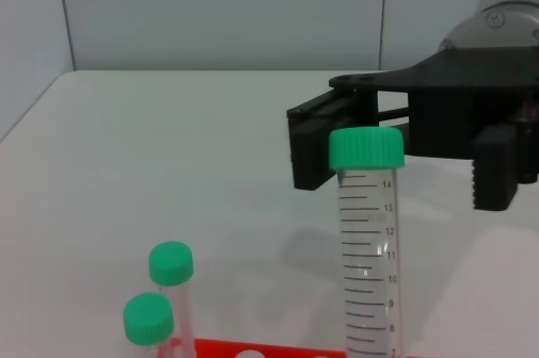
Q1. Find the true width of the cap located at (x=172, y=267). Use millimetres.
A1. 20 mm

